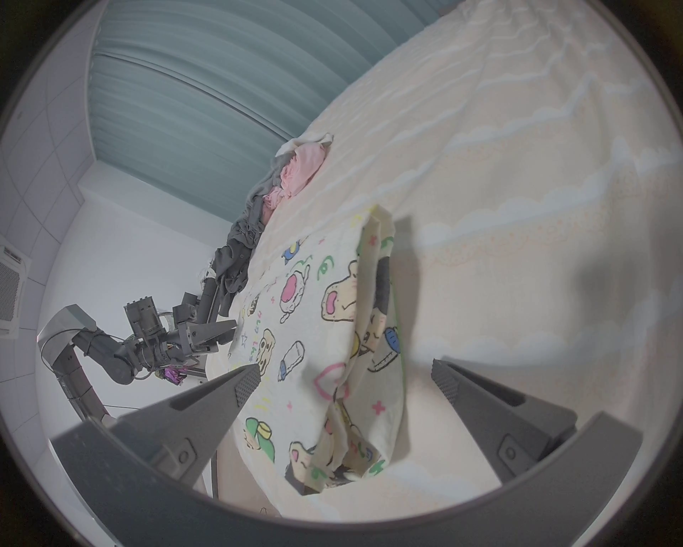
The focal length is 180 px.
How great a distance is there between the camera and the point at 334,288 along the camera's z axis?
102mm

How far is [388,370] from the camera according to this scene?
10.5 cm

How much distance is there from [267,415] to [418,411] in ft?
0.336

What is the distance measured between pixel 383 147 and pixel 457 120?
102 mm

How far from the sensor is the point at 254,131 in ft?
3.860

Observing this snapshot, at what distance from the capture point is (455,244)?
104mm

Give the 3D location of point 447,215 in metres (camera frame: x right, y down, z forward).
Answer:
(0.074, -0.041, 0.114)

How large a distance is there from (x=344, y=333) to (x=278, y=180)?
1.617 feet

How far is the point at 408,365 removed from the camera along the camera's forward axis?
0.332 feet

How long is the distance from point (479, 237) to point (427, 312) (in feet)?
0.183

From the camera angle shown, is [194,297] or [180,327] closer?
[180,327]

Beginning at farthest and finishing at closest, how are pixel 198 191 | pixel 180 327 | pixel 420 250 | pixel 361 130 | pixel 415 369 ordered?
pixel 198 191, pixel 361 130, pixel 180 327, pixel 420 250, pixel 415 369

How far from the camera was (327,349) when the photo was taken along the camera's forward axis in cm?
9.3

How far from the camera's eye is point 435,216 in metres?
0.121

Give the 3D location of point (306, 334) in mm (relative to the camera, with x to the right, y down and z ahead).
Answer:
(-22, 38, 111)

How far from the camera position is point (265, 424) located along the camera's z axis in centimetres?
10.3

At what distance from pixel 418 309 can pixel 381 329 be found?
0.029 meters

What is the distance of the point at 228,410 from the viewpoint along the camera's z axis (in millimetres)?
61

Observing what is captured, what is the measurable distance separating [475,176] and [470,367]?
123 millimetres

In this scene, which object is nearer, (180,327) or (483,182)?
(483,182)

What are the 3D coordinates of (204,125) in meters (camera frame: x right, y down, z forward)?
(-1.153, -1.248, 1.051)

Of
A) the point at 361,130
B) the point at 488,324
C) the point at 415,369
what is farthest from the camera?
the point at 361,130

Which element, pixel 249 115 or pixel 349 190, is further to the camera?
pixel 249 115
